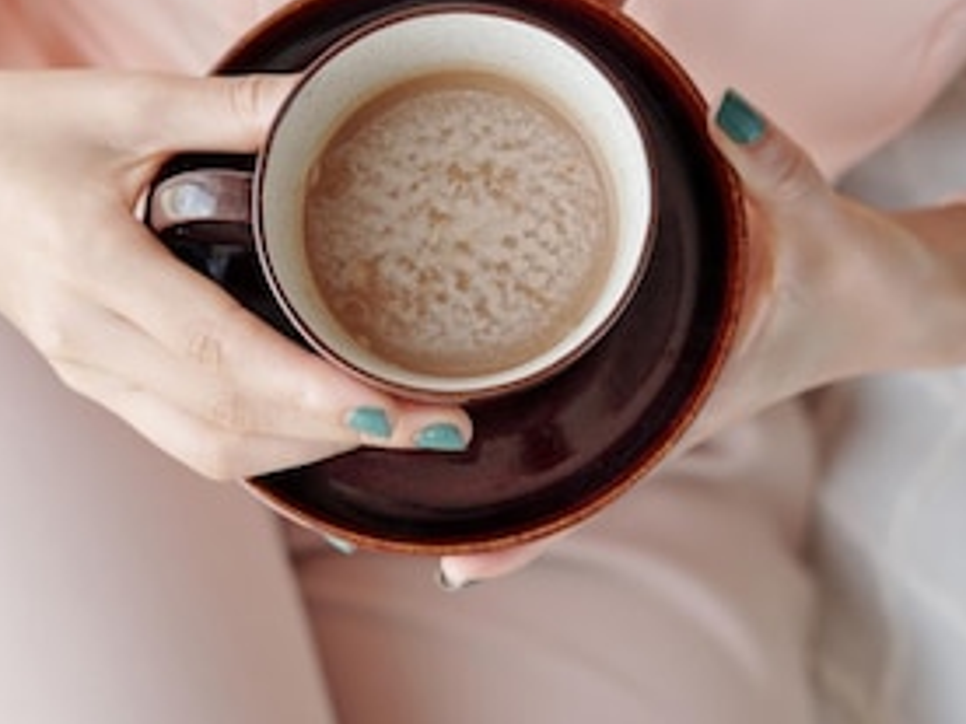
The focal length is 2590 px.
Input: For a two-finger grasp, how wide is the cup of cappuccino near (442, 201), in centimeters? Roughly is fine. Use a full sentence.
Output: Measured across, the cup of cappuccino near (442, 201) comes to 10 cm.
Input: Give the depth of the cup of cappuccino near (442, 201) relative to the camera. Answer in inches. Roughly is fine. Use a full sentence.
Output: In camera coordinates, the cup of cappuccino near (442, 201) has a depth of 26 in.
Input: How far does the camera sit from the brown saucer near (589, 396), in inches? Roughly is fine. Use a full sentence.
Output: From where the picture was taken, the brown saucer near (589, 396) is about 26 in away.
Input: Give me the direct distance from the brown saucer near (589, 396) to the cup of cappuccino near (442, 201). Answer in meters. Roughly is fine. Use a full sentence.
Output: From the brown saucer near (589, 396) to the cup of cappuccino near (442, 201) it is 0.06 m.
